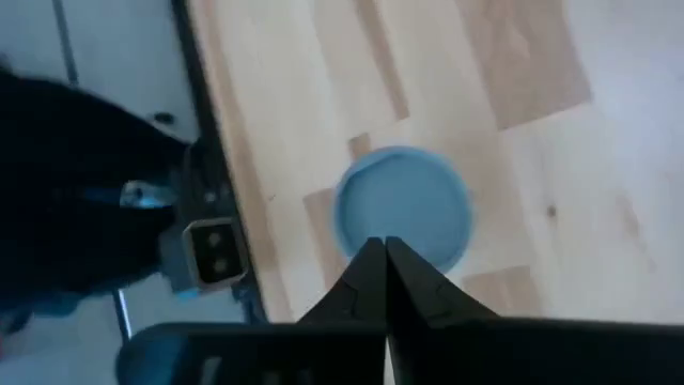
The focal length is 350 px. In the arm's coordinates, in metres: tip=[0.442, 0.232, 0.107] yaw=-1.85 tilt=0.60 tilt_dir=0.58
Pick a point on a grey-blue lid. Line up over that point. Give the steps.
Grey-blue lid: at (404, 209)
Going straight down, the gripper lands at: (419, 240)
Offset right in the picture ≈ -0.007 m
Offset up in the picture ≈ 0.013 m
Picture right, in the arm's axes = (cos(yaw), sin(yaw)) = (cos(-1.85), sin(-1.85)) = (-0.276, -0.961)
Picture up, in the arm's axes = (-sin(yaw), cos(yaw)) = (0.961, -0.276)
Move = offset right × picture right + offset up × picture up = -0.007 × (-0.276, -0.961) + 0.013 × (0.961, -0.276) = (0.014, 0.003) m
Target = tip + move = (0.442, 0.232) + (0.014, 0.003) = (0.456, 0.235) m
Distance to move = √(0.014² + 0.003²) = 0.014 m
Lined up before moving (within 0.02 m)? 0.014 < 0.02, so yes
